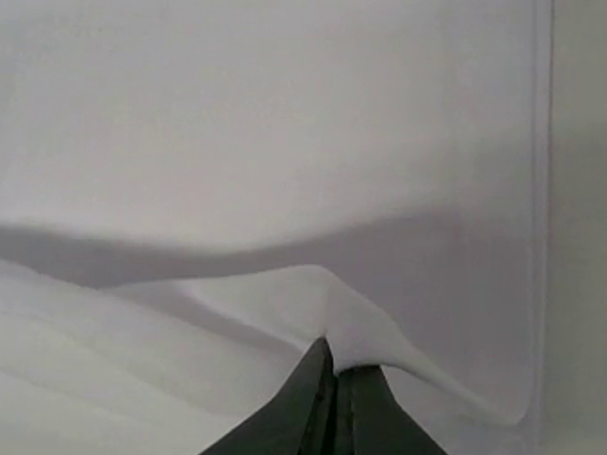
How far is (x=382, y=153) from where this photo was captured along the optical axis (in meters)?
0.18

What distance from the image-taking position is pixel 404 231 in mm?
192

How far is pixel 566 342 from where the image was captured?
191 mm

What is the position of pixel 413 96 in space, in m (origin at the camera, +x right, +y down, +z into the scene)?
(0.028, -0.033, 0.178)

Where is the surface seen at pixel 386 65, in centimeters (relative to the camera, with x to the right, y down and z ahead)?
(2.1, -4.0, 17.7)

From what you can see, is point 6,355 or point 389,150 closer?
point 389,150

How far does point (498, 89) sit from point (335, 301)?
75 mm

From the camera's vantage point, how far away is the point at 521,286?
0.619 ft

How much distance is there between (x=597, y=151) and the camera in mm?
170

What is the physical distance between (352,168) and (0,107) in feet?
0.33

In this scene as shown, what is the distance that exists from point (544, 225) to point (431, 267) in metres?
0.03

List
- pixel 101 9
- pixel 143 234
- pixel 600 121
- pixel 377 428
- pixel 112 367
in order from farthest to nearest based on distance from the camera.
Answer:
pixel 112 367 > pixel 143 234 > pixel 101 9 > pixel 600 121 > pixel 377 428

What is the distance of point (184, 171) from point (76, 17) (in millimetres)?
48

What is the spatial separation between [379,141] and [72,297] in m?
0.11

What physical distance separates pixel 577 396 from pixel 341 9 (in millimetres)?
126

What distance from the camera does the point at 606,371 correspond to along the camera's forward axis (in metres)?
0.19

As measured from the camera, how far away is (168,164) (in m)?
0.20

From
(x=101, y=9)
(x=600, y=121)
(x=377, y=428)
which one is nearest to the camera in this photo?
(x=377, y=428)

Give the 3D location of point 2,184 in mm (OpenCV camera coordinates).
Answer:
(-89, -12, 220)

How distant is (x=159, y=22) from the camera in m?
0.19

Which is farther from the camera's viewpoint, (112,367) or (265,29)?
(112,367)

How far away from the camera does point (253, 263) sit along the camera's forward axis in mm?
208

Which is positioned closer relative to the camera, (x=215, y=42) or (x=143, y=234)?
(x=215, y=42)
